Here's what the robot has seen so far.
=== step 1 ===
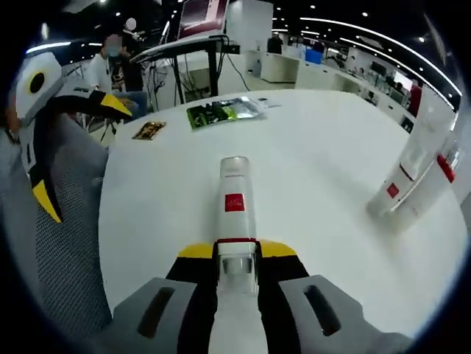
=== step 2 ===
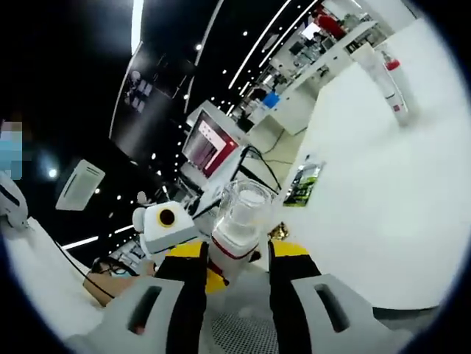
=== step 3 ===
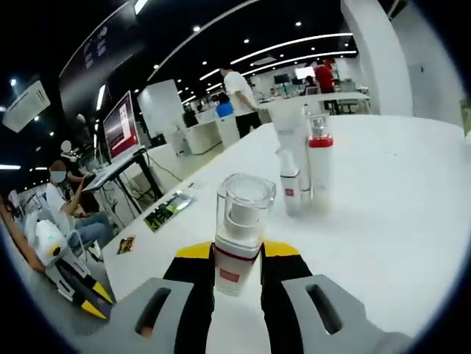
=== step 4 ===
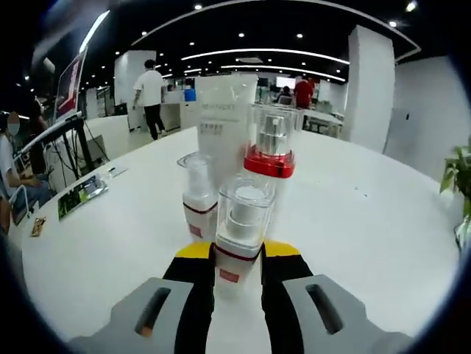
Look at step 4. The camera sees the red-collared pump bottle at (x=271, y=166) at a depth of 4.0 inches.
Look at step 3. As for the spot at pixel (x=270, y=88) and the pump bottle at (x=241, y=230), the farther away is the spot at pixel (x=270, y=88).
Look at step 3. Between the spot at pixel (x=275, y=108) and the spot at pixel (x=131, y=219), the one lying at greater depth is the spot at pixel (x=131, y=219).
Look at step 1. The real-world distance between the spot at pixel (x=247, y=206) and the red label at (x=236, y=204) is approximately 0.4 inches.
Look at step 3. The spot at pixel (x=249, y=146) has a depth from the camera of 27.5 inches.
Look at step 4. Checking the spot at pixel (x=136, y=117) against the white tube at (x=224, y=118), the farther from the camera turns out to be the spot at pixel (x=136, y=117).
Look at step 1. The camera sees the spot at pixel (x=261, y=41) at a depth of 109.2 inches.
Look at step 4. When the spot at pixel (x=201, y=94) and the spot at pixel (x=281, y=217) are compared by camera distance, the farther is the spot at pixel (x=281, y=217).
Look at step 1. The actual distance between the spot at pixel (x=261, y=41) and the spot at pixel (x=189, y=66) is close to 107.8 inches.
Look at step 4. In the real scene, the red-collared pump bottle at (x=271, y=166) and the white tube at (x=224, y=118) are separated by 2.1 inches, point to point.
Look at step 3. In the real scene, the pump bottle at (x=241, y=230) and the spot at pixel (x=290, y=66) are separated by 248.1 inches, point to point.
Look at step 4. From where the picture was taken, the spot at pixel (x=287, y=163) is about 4.0 inches away.
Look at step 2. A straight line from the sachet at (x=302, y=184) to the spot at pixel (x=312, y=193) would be 2.7 inches long.
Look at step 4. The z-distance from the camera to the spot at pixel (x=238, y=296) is 4.9 inches.
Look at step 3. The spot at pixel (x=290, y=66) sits 178.2 inches from the camera.
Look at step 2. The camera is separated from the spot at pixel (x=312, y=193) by 14.6 inches.
